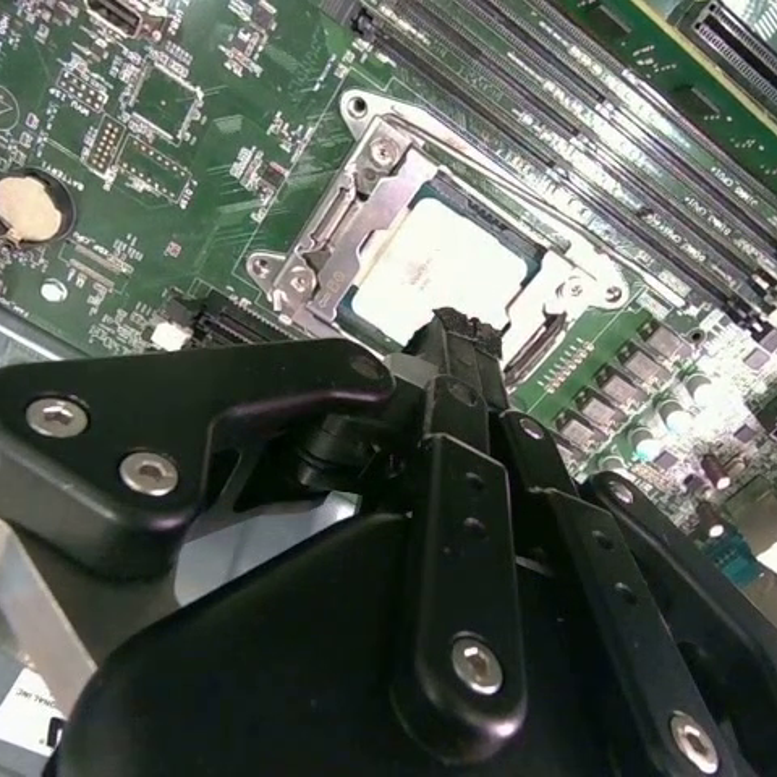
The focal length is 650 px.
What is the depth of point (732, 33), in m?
0.154
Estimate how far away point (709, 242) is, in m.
0.188
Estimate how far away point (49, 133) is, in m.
0.183
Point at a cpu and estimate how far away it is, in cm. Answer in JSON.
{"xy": [423, 261], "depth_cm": 18.8}
